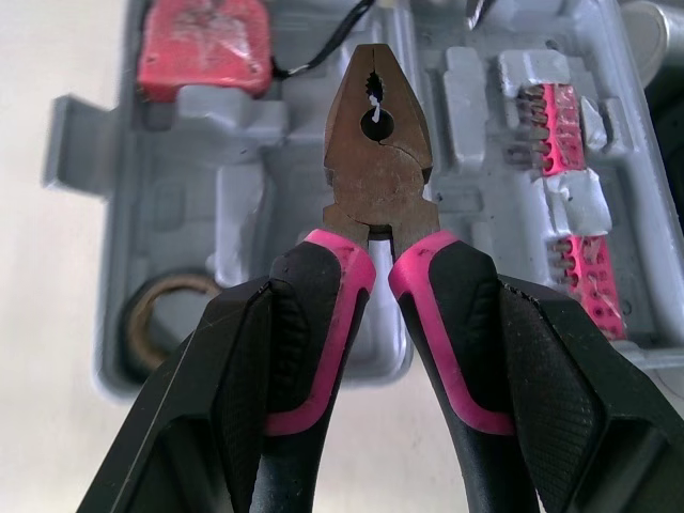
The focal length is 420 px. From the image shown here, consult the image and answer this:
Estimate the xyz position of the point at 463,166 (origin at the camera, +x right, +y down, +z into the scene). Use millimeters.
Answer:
(55, -42, 194)

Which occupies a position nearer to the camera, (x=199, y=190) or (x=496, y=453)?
(x=496, y=453)

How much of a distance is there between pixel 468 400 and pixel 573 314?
0.082 ft

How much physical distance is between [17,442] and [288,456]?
144 mm

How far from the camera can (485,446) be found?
0.08 meters

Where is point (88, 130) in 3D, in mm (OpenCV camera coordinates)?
(-103, -51, 169)

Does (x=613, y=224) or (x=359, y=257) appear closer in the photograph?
(x=359, y=257)

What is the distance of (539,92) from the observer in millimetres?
204

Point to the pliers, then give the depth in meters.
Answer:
(377,160), 0.110 meters

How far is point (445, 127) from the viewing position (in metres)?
0.20

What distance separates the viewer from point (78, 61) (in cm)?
20.3

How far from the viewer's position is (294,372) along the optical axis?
82 millimetres

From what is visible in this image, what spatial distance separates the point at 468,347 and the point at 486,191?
13.0 centimetres

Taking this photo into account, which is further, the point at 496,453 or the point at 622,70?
the point at 622,70

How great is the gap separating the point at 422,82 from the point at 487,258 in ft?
0.45

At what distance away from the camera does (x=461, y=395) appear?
0.264 feet

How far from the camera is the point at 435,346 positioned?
0.09m

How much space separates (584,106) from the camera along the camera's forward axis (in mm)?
204
